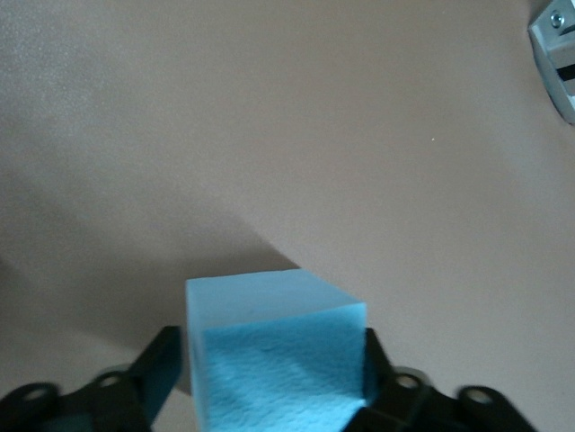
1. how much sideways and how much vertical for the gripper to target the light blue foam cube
7 millimetres right, then 29 millimetres up
